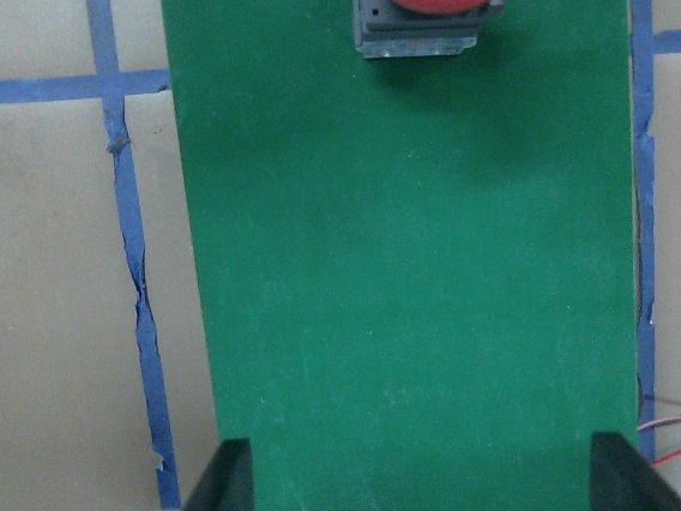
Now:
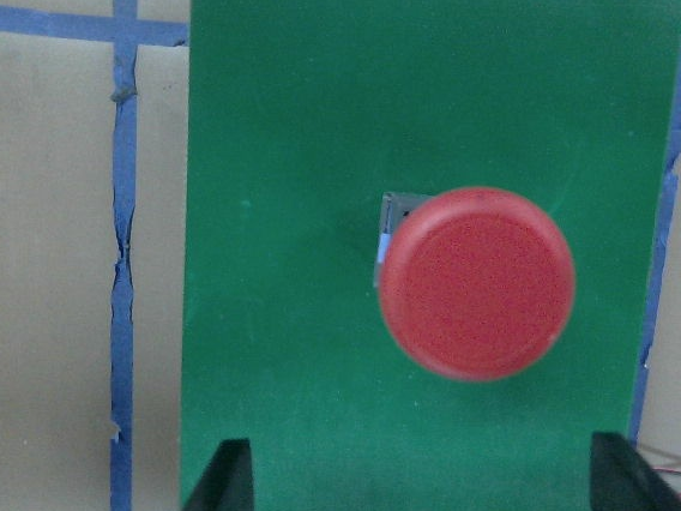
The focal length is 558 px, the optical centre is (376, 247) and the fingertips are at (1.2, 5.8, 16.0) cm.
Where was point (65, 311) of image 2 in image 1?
[95, 355]
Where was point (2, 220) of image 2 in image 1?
[24, 279]
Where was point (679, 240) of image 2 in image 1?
[665, 199]
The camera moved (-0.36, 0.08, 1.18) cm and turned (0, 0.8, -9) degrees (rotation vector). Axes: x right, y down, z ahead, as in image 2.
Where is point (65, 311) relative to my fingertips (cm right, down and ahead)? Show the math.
In image 1: (95, 355)
Lens distortion: small
Corrected for the turn = (95, 355) rotated by (0, -0.8, 9) degrees = (72, 310)
Parallax in x = 72 - 65 = 7 px, too small to triangulate
Estimated depth ~ 25.0 cm
Right of the camera = (x - centre x) * depth / focal length = (65 - 376) * 25.0 / 558 = -13.9 cm
Down from the camera = (y - centre y) * depth / focal length = (311 - 247) * 25.0 / 558 = 2.9 cm
From the fingertips = (right, down, depth) - fingertips = (-13.9, 2.9, 25.0) - (1.2, 5.8, 16.0) = (-15.1, -2.9, 9.0) cm
Between the fingers? no
